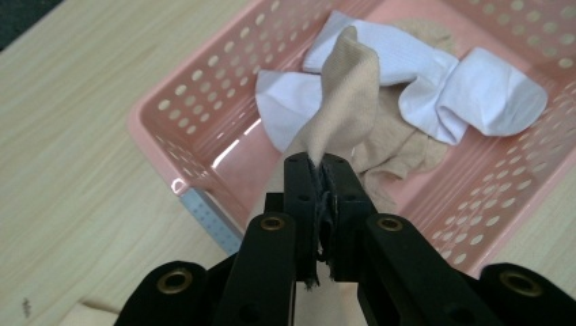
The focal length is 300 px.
How far is the pink perforated basket at pixel [205, 143] from where the picture was taken? In mm, please. Roughly is fine. Reply in plain English.

Depth: 259 mm.

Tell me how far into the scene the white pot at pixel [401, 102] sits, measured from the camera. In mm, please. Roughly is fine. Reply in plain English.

I can't answer that: there isn't a white pot in the photo.

Does the beige sock at pixel [347, 95] or the spot at pixel [469, 91] sit farther from the camera? Reply in plain English.

It would be the spot at pixel [469, 91].

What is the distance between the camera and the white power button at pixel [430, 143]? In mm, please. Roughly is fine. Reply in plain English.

No white power button in view, so I can't say.

Guess how far the spot at pixel [42, 254] is from the lens. In mm, please. Roughly is fine. Reply in plain English.

250 mm, roughly.

From this vantage point, how far off is the spot at pixel [506, 16]? In mm, please. Roughly is fine. Reply in plain English.

249 mm or so.

